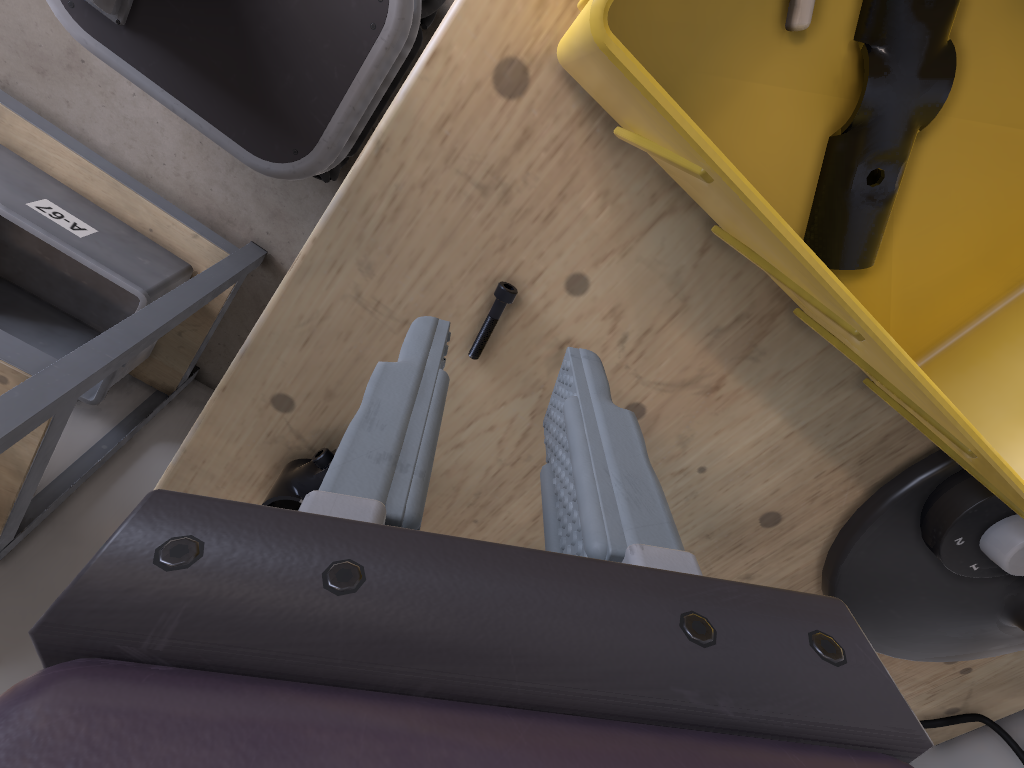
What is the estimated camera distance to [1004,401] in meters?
0.21

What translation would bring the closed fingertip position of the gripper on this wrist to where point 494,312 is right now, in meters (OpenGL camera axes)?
(-0.004, 0.030, -0.082)

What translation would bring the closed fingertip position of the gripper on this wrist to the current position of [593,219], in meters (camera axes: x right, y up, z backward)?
(0.039, 0.068, -0.068)

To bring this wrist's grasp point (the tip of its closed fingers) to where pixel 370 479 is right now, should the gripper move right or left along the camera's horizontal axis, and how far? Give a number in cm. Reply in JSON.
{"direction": "left", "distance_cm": 2.0}

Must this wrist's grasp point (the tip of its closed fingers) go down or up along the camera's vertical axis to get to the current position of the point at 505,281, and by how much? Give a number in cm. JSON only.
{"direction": "up", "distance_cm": 4.4}

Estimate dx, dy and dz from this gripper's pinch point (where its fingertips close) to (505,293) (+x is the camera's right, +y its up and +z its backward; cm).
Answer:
(0.1, 3.7, -7.5)

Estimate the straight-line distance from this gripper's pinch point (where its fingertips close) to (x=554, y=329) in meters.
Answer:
0.10

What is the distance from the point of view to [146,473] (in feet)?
3.45

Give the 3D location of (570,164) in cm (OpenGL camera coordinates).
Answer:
(2.4, 9.0, -21.0)

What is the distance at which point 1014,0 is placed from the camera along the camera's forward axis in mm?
180

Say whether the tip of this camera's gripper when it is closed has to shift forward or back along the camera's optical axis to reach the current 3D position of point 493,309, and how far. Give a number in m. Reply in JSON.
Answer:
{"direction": "forward", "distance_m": 0.082}

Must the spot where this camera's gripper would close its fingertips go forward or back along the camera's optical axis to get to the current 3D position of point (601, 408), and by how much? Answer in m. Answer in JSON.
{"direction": "back", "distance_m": 0.033}

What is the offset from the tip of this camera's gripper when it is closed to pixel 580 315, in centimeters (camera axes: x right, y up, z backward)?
(3.6, 3.0, -9.1)

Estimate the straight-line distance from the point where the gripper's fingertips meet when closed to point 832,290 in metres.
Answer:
0.09

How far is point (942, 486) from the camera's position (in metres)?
0.28

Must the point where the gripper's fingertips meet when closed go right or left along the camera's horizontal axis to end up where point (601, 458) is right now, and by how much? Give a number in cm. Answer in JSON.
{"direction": "right", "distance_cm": 2.2}

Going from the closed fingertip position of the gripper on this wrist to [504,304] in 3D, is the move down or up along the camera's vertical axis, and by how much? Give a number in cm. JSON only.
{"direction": "up", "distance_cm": 3.3}

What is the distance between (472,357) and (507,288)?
3.8 centimetres
